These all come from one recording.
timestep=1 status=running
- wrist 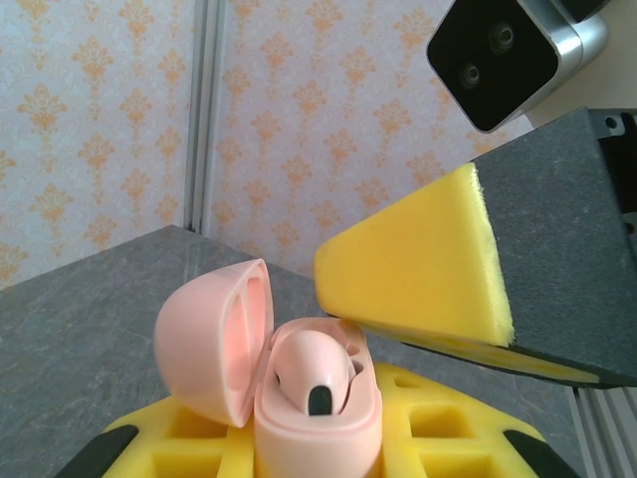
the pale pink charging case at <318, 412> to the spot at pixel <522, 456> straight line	29 millimeters
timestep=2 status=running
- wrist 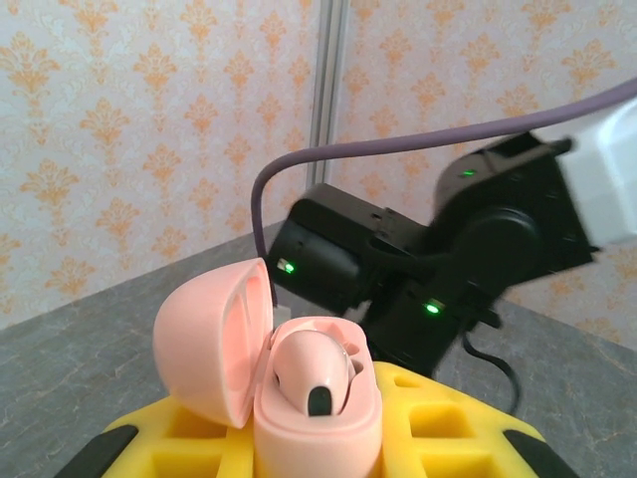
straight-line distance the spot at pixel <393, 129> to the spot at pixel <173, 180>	392 millimeters
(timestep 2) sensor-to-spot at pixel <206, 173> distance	616 millimeters
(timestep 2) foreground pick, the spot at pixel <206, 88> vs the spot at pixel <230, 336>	the spot at pixel <230, 336>
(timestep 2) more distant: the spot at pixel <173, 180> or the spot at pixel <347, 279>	the spot at pixel <173, 180>
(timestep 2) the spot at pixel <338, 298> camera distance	226 millimeters
